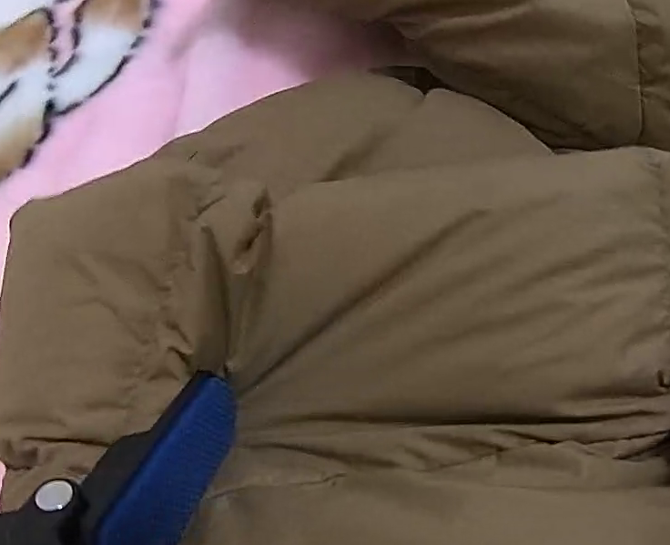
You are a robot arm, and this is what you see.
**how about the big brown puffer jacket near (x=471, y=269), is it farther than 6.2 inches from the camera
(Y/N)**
N

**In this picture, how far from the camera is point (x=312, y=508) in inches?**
4.1 inches

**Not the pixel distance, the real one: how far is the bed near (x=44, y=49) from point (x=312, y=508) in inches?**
10.0 inches

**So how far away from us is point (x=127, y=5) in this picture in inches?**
10.1 inches

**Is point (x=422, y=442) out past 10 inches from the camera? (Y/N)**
N

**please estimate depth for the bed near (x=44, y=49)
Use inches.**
9.6 inches

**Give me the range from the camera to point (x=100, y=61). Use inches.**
9.3 inches

